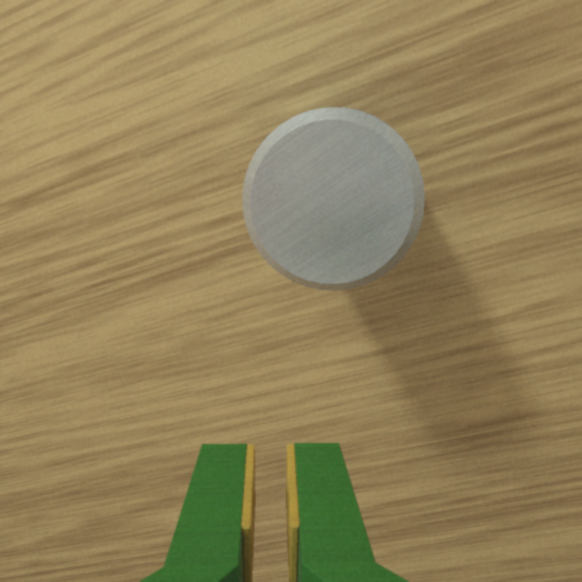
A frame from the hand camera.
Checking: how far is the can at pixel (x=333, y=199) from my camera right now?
173 millimetres.
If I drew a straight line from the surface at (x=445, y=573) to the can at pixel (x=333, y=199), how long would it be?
328 millimetres.
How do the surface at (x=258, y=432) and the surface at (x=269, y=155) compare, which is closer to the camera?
The surface at (x=269, y=155).
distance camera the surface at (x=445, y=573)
367 millimetres.
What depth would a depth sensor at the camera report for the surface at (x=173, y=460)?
371 millimetres.
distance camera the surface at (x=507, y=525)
346 millimetres.
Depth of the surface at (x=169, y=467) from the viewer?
373 millimetres.
